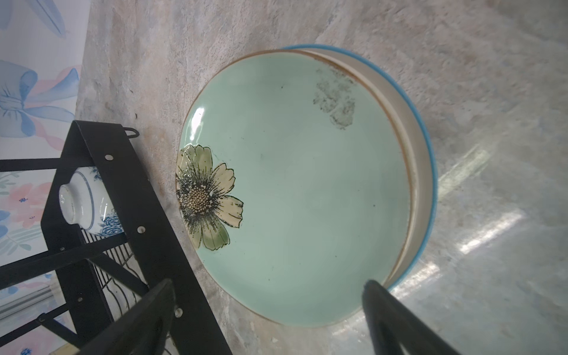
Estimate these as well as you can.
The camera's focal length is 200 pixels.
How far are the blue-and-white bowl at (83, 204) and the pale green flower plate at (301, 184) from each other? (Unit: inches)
10.9 in
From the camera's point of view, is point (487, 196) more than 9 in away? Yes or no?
no
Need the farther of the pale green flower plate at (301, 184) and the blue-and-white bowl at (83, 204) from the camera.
the blue-and-white bowl
